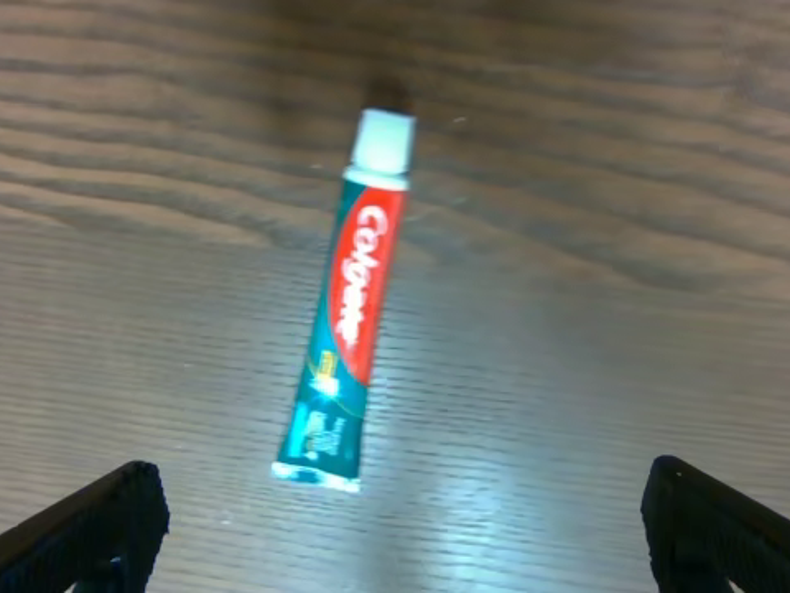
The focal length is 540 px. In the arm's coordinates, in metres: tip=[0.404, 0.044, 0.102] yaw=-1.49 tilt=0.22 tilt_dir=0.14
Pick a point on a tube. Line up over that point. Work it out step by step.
Tube: at (346, 305)
Spot straight below the gripper: (392, 317)
Gap right in the picture ≈ -0.016 m
Gap up in the picture ≈ 0.009 m
Picture right, in the arm's axes = (cos(yaw), sin(yaw)) = (cos(-1.49), sin(-1.49)) = (0.081, -0.997)
Picture up, in the arm's axes = (-sin(yaw), cos(yaw)) = (0.997, 0.081)
Move = gap right × picture right + gap up × picture up = -0.016 × (0.081, -0.997) + 0.009 × (0.997, 0.081) = (0.008, 0.017) m
Target = tip + move = (0.404, 0.044) + (0.008, 0.017) = (0.412, 0.061) m
Length of the move = √(0.008² + 0.017²) = 0.019 m
Lined up to begin with (within 0.02 m)? 0.019 < 0.02, so yes
